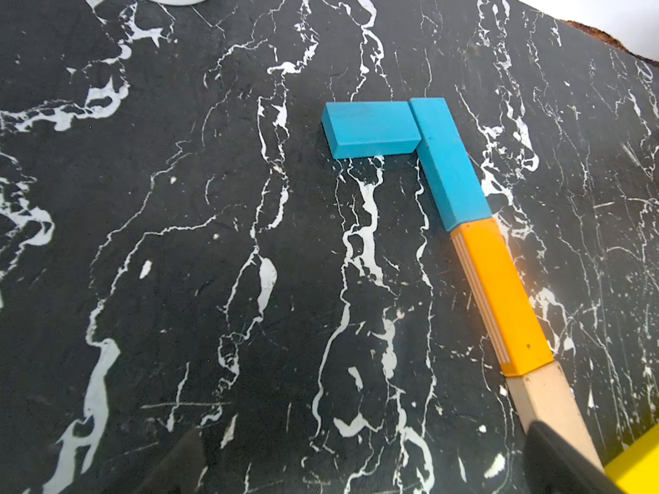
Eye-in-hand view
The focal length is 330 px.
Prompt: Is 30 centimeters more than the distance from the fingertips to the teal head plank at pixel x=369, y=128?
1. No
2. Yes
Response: 2

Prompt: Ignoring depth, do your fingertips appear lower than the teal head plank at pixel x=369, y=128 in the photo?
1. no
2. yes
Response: 2

